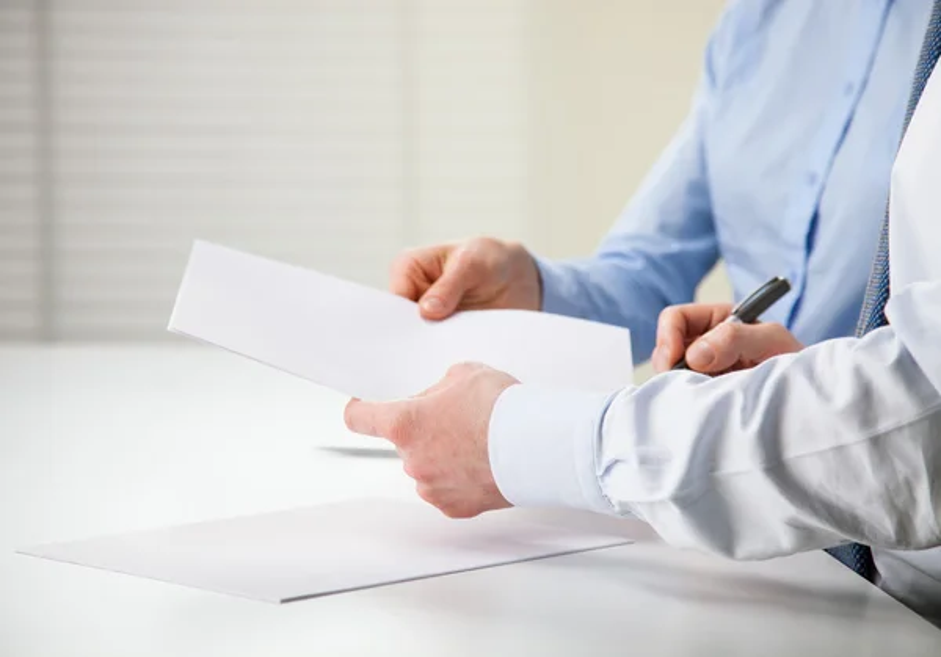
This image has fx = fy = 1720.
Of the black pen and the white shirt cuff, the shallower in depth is the white shirt cuff.
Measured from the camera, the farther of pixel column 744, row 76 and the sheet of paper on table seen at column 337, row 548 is pixel column 744, row 76.
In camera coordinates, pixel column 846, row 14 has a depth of 1.4 m.
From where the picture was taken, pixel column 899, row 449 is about 0.8 m away.
